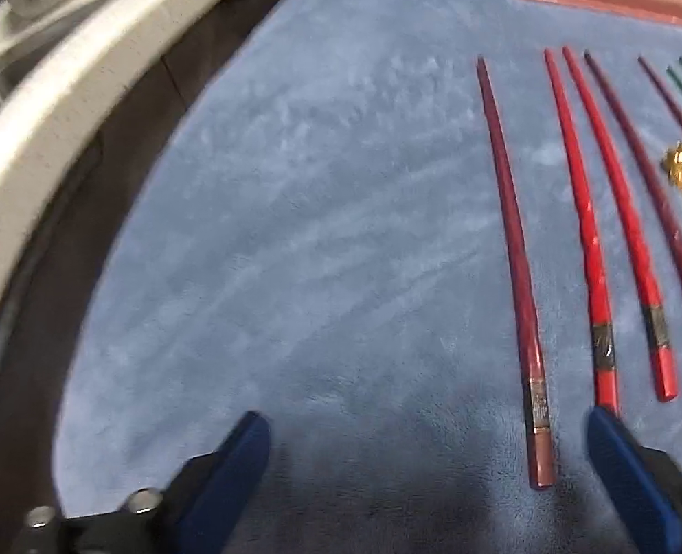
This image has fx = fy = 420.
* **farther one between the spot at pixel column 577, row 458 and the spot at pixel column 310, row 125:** The spot at pixel column 310, row 125.
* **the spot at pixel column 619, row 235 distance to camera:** 158 millimeters.
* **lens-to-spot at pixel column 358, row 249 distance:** 182 millimeters.
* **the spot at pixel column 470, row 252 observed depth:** 169 millimeters.
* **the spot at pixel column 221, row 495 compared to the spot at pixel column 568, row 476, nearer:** The spot at pixel column 221, row 495.
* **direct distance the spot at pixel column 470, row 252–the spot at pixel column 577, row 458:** 93 millimeters.
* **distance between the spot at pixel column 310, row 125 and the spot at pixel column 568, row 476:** 215 millimeters.
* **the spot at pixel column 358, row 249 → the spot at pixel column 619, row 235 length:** 118 millimeters.
